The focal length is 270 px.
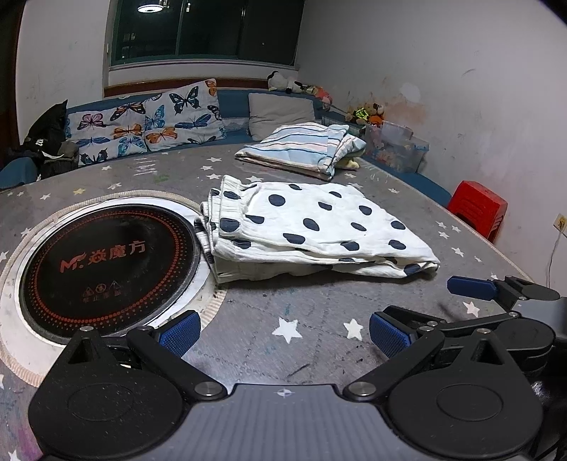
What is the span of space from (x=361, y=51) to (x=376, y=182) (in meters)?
2.082

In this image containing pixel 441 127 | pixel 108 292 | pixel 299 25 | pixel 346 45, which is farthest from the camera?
pixel 299 25

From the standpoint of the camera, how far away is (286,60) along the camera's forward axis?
2.517 m

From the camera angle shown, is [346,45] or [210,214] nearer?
[210,214]

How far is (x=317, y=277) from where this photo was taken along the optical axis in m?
0.271

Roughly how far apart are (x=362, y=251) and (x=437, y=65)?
1.895m

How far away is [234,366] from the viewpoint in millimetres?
184

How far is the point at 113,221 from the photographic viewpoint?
1.011 feet

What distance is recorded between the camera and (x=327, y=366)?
0.634ft

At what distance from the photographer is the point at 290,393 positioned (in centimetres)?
6.1

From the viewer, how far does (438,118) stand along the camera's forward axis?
1.450 metres

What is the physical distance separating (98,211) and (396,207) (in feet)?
1.610

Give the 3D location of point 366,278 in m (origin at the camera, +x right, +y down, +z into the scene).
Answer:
(0.087, 0.031, 0.278)

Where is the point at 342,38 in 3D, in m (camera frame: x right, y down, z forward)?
(0.535, -2.012, 1.886)

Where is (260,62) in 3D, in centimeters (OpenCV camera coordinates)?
(-27.2, -201.3, 231.9)

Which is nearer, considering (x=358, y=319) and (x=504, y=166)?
(x=358, y=319)

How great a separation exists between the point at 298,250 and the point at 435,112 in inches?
72.62

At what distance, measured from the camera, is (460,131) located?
4.357 feet

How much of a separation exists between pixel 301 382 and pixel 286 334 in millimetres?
46

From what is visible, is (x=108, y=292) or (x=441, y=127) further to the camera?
(x=441, y=127)

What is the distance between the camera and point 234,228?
0.782ft

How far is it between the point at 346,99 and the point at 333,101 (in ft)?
0.588

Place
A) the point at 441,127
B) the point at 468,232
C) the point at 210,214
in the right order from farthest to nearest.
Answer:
the point at 441,127 → the point at 468,232 → the point at 210,214
